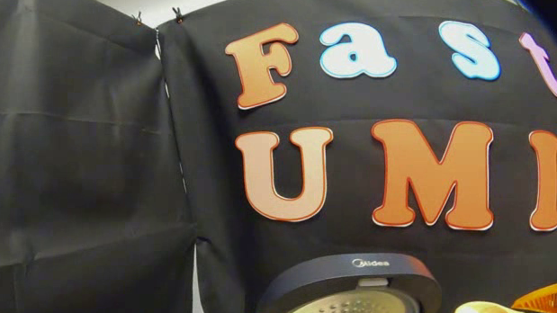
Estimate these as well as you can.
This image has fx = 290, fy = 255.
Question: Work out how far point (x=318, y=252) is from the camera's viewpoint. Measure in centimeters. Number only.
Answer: 85.7

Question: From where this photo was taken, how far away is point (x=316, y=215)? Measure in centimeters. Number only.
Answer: 87.1

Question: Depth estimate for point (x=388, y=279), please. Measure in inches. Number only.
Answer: 9.9

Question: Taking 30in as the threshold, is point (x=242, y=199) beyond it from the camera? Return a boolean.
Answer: true

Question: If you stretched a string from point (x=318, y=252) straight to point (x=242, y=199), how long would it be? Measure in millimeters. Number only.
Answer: 360

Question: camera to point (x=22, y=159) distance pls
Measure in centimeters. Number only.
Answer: 46.2

